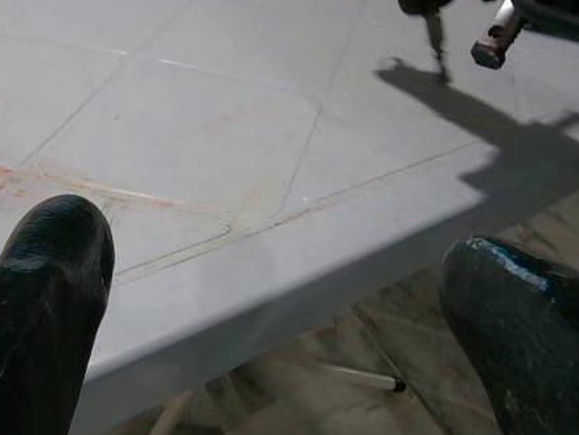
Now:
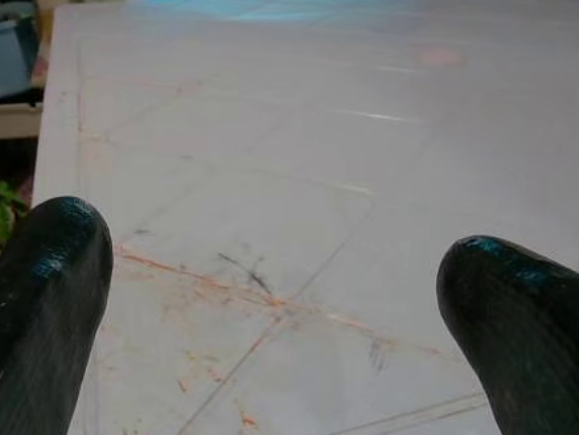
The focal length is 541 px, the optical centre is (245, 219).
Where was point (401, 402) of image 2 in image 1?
[129, 257]
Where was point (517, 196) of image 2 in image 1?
[269, 56]
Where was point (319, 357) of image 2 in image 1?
hidden
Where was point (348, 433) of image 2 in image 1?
hidden
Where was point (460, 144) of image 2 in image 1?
[220, 7]
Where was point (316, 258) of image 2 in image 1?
[50, 121]
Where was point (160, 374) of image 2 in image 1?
out of view
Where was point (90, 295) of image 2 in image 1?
on the gripper
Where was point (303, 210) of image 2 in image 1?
[39, 73]
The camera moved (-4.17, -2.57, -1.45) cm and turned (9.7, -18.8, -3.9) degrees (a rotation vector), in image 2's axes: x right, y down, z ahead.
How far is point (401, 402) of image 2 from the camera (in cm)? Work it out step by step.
Match in image 1: (129, 257)
Lens distortion: small
Corrected for the turn = (129, 257) rotated by (-9.7, 18.8, 3.9) degrees = (303, 348)
Disparity in x = 303 - 401 = -98 px
Pixels from centre = 303 - 245 = 58 px
Depth = (focal length * move right - pixels from centre * move ahead) / disparity = (541 * (-4.17) - 58 * (-1.45)) / (-98) = (-2255.97 - (-84.1)) / (-98) = -2171.87 / (-98) = 22.2 cm
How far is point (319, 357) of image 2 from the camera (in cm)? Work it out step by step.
Match in image 1: hidden, so can't triangulate
Depth ≈ 24.0 cm
